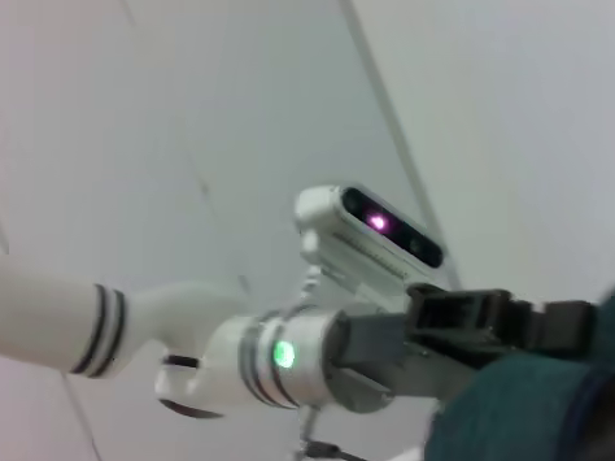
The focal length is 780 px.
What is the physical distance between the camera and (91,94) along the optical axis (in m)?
1.301

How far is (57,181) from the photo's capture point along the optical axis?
1.312 meters

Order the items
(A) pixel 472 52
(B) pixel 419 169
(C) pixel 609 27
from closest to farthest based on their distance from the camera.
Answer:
(C) pixel 609 27, (A) pixel 472 52, (B) pixel 419 169

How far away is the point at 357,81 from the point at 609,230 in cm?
61.1

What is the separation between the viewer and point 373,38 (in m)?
1.177

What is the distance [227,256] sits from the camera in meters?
1.344

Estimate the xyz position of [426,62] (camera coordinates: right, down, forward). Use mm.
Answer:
(156, -220, 1035)

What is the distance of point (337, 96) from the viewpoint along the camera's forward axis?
4.283 ft

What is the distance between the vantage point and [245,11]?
1.290m

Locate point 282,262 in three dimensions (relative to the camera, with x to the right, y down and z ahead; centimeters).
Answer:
(-4.3, 5.6, 134.8)

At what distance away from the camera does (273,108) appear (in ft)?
4.295

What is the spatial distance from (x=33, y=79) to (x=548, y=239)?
2.791ft

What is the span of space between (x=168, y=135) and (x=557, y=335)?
106.7cm

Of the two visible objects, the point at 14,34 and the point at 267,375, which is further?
the point at 14,34

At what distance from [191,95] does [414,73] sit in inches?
15.88

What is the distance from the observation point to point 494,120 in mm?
917

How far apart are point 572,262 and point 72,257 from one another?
820mm

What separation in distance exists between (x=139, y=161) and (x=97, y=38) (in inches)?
7.97

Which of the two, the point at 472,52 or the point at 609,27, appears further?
the point at 472,52

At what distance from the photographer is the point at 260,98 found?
1307 millimetres

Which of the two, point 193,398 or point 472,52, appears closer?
point 193,398

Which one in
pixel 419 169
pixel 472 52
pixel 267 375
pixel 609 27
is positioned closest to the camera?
pixel 267 375

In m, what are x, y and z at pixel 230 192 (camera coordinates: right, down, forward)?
(-0.129, -0.063, 1.327)
